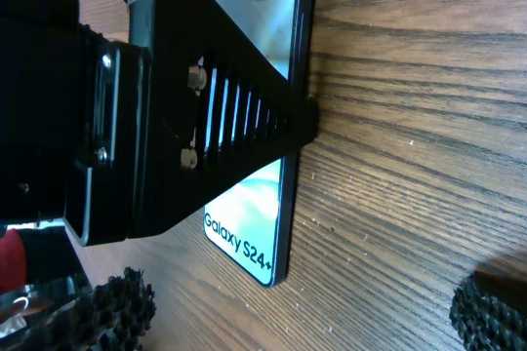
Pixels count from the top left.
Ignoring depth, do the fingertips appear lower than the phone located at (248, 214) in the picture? yes
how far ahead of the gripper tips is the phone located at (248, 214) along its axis 2.8 in
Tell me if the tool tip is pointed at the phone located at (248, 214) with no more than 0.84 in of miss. no
